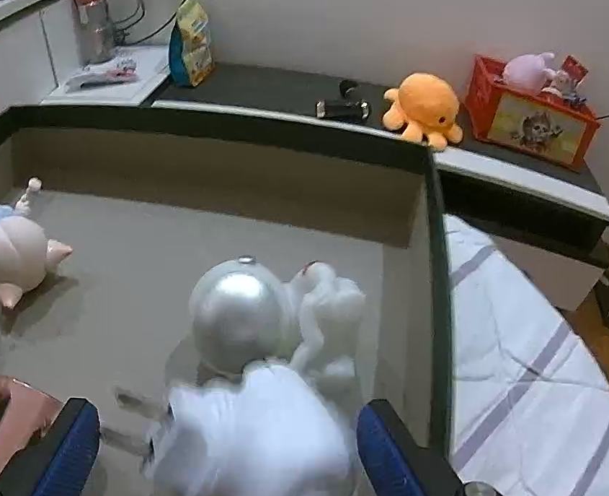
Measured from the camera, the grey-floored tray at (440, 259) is 179 millimeters away.
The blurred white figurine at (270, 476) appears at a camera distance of 96 millimeters.
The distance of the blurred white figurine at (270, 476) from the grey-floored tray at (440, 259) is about 116 millimeters.
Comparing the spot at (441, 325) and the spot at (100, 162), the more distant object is the spot at (100, 162).
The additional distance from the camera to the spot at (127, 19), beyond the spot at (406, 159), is 875 millimeters.
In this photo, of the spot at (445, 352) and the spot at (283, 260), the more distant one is the spot at (283, 260).
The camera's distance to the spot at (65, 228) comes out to 238 millimeters.
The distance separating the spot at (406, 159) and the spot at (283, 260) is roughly 88 millimeters.
